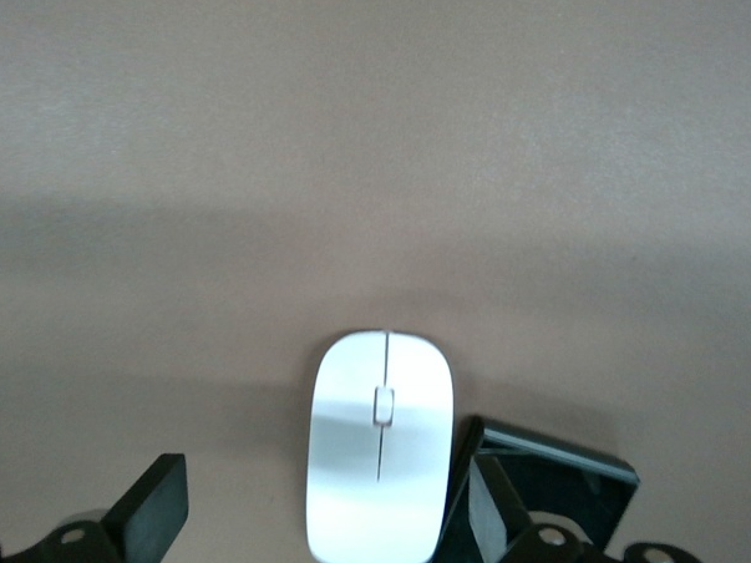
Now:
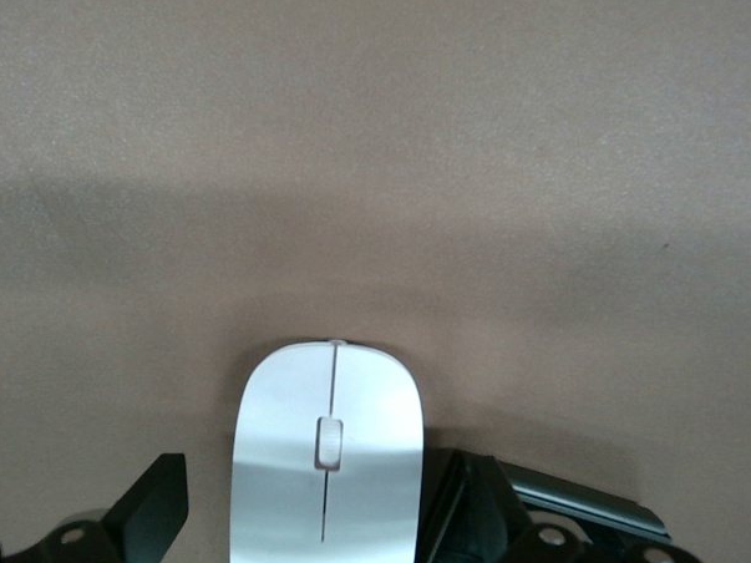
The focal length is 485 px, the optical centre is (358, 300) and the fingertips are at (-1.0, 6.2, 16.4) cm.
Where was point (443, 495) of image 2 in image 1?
[467, 447]
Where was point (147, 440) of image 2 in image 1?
[239, 408]
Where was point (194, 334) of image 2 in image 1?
[276, 327]
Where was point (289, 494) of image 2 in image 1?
[354, 443]
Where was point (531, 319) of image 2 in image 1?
[532, 314]
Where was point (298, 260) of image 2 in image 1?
[357, 270]
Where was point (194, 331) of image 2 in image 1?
[276, 325]
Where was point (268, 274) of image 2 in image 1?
[333, 281]
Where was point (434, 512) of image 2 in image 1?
[460, 459]
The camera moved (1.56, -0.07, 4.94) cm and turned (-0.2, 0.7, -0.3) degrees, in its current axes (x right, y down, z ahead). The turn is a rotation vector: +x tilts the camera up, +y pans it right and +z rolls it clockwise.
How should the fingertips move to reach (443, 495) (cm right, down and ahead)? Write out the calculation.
Same point in image 1: (467, 447)
Lens distortion: small
Corrected for the turn = (467, 447) rotated by (0.2, -0.7, 0.3) degrees = (460, 445)
Parallax in y = 445 - 495 = -50 px
Pixels from centre = 445 - 300 = 145 px
Depth = (focal length * move down - pixels from centre * move ahead) / parallax = (485 * (-0.07) - 145 * 4.94) / (-50) = (-33.95 - 716.3) / (-50) = -750.25 / (-50) = 15.0 cm
Right of the camera = (x - centre x) * depth / focal length = (443 - 358) * 15.0 / 485 = 2.6 cm
Down from the camera = (y - centre y) * depth / focal length = (495 - 300) * 15.0 / 485 = 6.0 cm
Offset = (right, down, depth) - fingertips = (2.6, 6.0, 15.0) - (-1.0, 6.2, 16.4) = (3.6, -0.2, -1.4) cm
Between the fingers? maybe
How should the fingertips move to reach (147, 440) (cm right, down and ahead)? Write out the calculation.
Same point in image 1: (239, 408)
Lens distortion: small
Corrected for the turn = (239, 408) rotated by (0.2, -0.7, 0.3) degrees = (232, 406)
Parallax in x = 232 - 147 = 85 px
Pixels from centre = 232 - 358 = -126 px
Depth = (focal length * move right - pixels from centre * move ahead) / parallax = (485 * 1.56 - (-126) * 4.94) / 85 = (756.6 - (-622.44)) / 85 = 1379.04 / 85 = 16.2 cm
Right of the camera = (x - centre x) * depth / focal length = (147 - 358) * 16.2 / 485 = -7.0 cm
Down from the camera = (y - centre y) * depth / focal length = (440 - 300) * 16.2 / 485 = 4.7 cm
Offset = (right, down, depth) - fingertips = (-7.0, 4.7, 16.2) - (-1.0, 6.2, 16.4) = (-6.0, -1.5, -0.2) cm
Between the fingers? no
